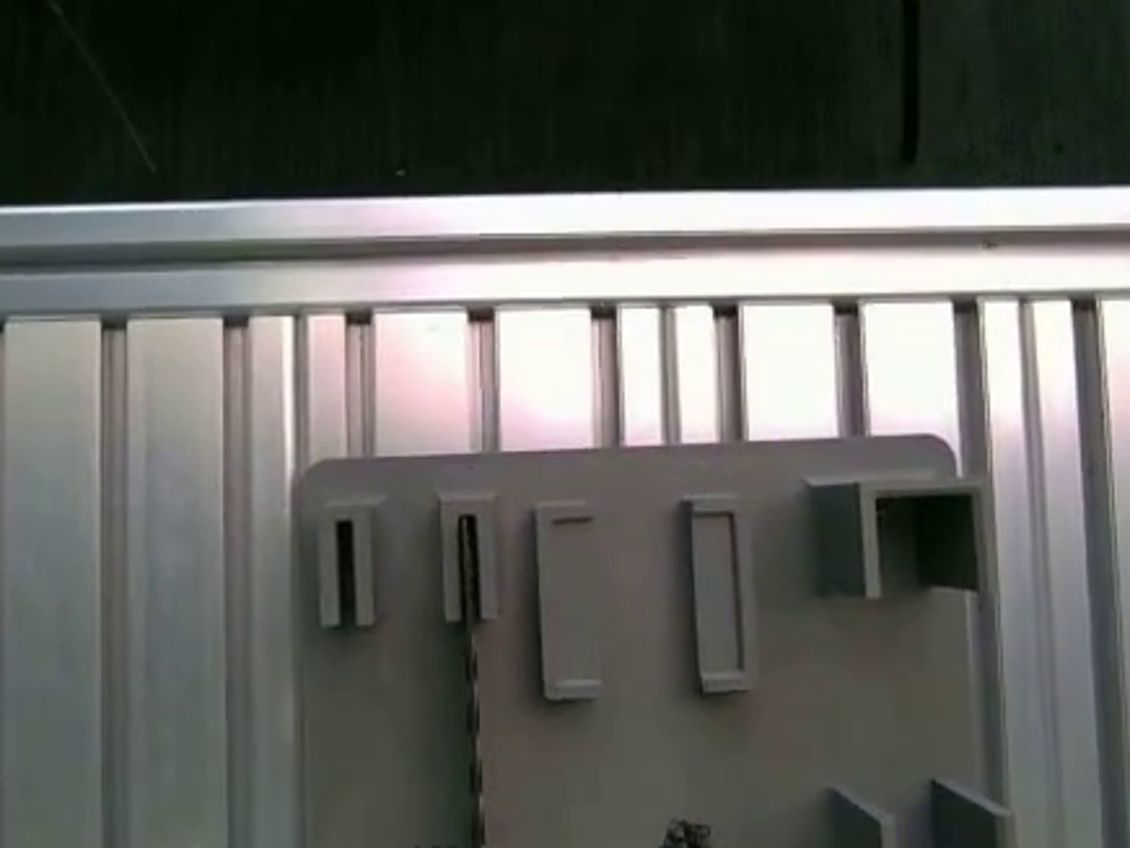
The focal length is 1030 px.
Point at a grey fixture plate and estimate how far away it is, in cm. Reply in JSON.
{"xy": [695, 683], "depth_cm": 31.9}
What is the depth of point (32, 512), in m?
0.326
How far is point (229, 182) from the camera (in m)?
1.117
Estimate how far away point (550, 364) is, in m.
0.332
